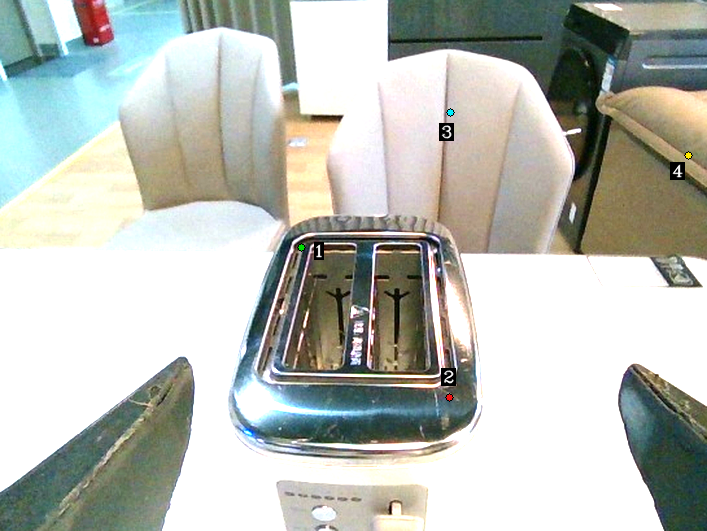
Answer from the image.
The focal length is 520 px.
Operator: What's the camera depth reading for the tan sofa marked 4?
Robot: About 1.276 m.
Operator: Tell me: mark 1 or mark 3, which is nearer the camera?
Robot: Mark 1, by the look of it.
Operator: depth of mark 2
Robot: Mark 2 sits about 0.290 m away.
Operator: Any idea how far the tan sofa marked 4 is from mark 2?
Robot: Looks like 1.314 m.
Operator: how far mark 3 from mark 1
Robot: About 0.761 m.
